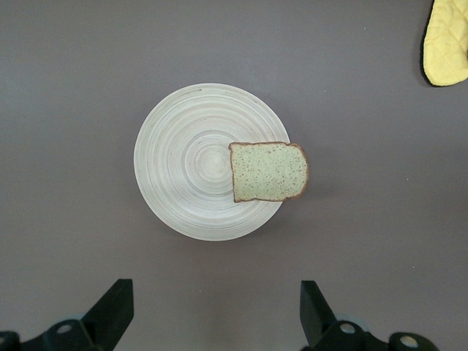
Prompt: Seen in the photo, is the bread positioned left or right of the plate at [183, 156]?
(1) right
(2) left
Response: (1) right

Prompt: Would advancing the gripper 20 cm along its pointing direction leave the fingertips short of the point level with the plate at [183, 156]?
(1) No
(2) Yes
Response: (2) Yes

